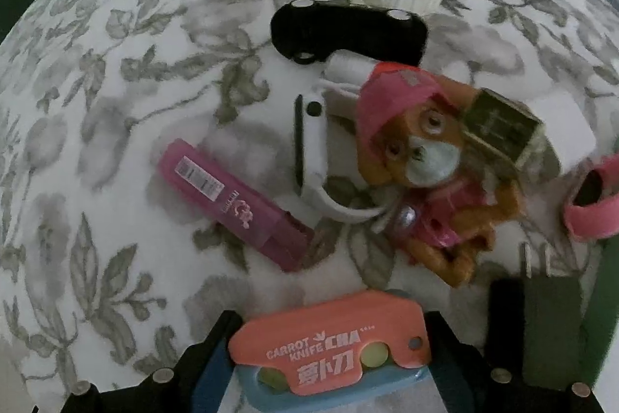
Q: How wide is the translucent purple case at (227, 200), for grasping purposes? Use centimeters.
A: 1.9 centimeters
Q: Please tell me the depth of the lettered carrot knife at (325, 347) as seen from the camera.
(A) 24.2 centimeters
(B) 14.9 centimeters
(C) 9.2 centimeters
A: (C)
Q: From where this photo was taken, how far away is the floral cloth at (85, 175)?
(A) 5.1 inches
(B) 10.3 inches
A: (A)
